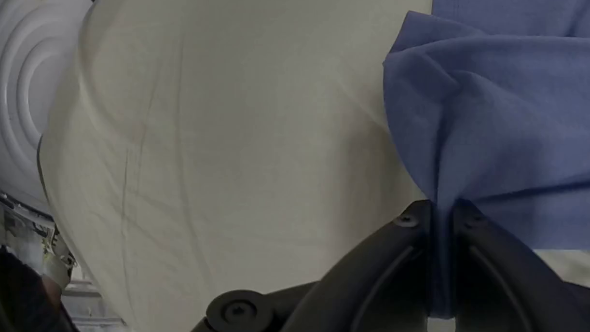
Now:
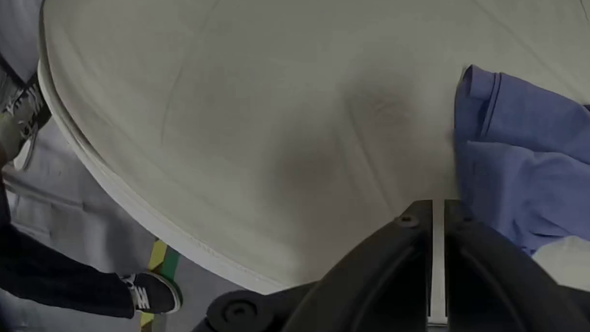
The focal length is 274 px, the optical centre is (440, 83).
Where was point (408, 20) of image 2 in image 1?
[271, 198]
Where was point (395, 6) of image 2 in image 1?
[256, 175]
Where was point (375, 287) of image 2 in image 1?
on the gripper
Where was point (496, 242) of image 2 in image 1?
on the gripper
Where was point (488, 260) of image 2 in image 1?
on the gripper
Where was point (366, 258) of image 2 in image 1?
on the gripper
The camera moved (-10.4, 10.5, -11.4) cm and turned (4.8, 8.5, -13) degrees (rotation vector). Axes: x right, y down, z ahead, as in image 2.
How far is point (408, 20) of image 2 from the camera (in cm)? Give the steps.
Match in image 1: (271, 198)
Lens distortion: too large to triangulate
Depth ≈ 22.4 cm
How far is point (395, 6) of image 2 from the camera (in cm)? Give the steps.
Match in image 1: (256, 175)
Lens distortion: too large to triangulate
Depth ≈ 22.9 cm
